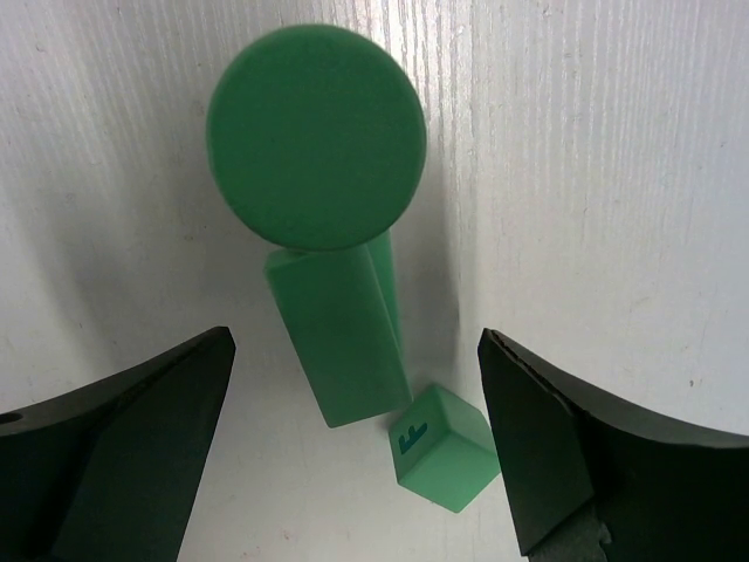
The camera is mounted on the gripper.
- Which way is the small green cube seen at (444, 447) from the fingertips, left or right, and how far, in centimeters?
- Around 3.1 centimeters right.
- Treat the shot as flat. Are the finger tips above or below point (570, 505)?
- In the shot, the finger tips are above point (570, 505).
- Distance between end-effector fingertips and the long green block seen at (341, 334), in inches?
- Approximately 0.5 inches.
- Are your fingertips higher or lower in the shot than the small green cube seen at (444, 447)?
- The fingertips are higher in the shot.
